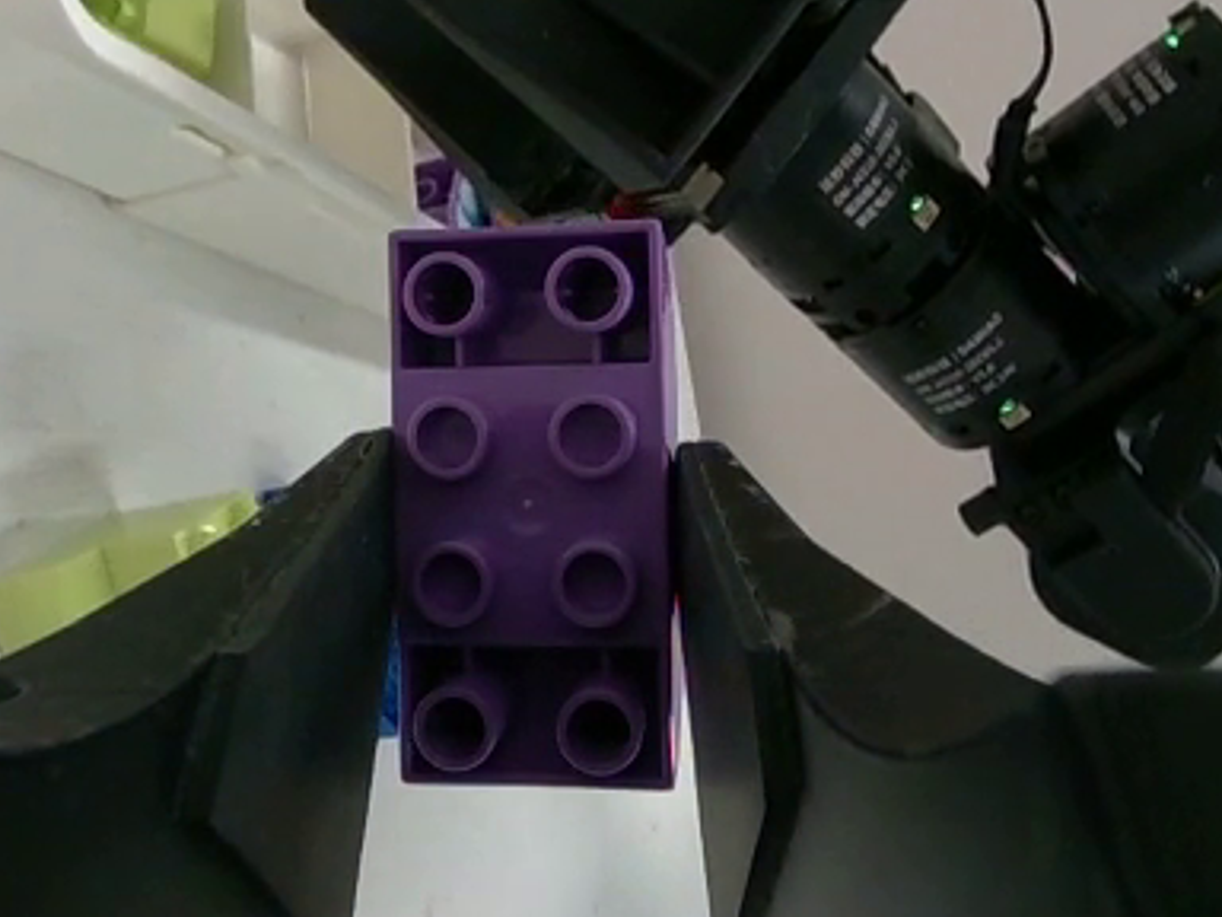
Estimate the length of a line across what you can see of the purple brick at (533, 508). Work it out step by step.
True span ≈ 6.1 cm
Endpoints: (533, 227), (533, 781)
Span in pixels = 781 - 227 = 554 px
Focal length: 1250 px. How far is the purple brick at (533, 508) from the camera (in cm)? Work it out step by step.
Distance = focal length · true span / span in pixels = 1250 · 6.1 / 554 = 13.8 cm
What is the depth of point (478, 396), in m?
0.14
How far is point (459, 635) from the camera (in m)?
0.14
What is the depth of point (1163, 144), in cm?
28.0
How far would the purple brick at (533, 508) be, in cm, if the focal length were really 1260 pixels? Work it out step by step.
Distance = focal length · true span / span in pixels = 1260 · 6.1 / 554 = 13.9 cm
